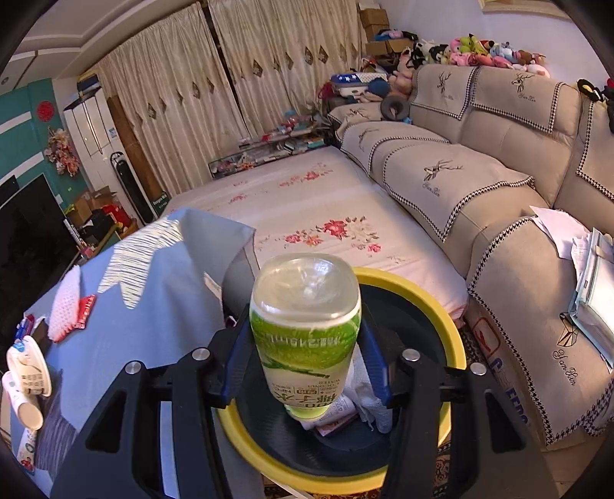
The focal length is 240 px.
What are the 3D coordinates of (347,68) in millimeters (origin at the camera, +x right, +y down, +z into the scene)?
(475, -2047, 2021)

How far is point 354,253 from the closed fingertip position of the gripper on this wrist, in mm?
880

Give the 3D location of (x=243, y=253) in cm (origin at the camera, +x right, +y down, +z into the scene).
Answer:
(-12.2, 0.3, 46.5)

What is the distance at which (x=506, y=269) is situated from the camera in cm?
46.1

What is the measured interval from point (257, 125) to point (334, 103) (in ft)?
3.317

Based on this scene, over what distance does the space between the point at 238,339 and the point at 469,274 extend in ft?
2.649

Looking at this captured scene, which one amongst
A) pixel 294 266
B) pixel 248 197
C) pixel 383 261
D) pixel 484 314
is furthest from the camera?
pixel 248 197

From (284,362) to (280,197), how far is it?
1.503 meters

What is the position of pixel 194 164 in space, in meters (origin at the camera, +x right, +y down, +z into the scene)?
(-1.274, -1.014, 2.398)

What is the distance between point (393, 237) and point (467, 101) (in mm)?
1042

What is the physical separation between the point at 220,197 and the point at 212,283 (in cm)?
167.3

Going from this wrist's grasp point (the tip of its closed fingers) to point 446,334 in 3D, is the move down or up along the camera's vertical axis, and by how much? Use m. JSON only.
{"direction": "down", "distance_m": 0.040}

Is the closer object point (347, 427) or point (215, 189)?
point (347, 427)

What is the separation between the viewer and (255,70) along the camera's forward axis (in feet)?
6.450

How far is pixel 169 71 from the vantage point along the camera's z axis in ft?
5.511

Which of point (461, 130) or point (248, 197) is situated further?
point (248, 197)

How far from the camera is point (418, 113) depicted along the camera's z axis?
4.673 ft

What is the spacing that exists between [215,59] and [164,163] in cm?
134.1

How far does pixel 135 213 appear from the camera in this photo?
204.6 centimetres

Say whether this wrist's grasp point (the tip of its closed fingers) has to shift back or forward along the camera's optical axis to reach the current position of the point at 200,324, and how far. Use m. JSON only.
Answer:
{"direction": "forward", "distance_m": 0.099}

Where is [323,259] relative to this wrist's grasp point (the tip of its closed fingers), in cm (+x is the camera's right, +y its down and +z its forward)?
(0.9, -3.3, -0.9)

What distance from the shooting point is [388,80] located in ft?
5.234

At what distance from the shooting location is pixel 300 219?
1278 millimetres

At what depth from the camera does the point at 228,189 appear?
194.4cm

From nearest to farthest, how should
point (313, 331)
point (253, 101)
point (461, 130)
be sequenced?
point (313, 331), point (461, 130), point (253, 101)

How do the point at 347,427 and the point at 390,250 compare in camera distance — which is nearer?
the point at 347,427

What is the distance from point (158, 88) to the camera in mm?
1761
